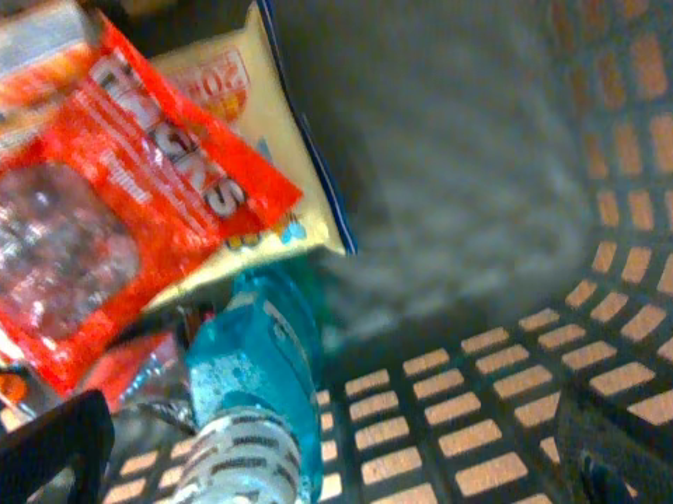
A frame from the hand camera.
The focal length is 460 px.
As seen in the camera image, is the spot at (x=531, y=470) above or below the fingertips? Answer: below
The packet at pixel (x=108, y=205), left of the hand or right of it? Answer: left
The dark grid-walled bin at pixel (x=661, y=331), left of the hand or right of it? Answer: right
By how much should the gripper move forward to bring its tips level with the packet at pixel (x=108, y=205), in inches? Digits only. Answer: 4.9
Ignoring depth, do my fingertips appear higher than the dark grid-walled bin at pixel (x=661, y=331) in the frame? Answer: no
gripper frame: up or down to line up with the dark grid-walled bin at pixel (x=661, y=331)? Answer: down
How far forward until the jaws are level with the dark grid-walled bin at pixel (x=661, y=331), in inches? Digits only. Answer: 3.8
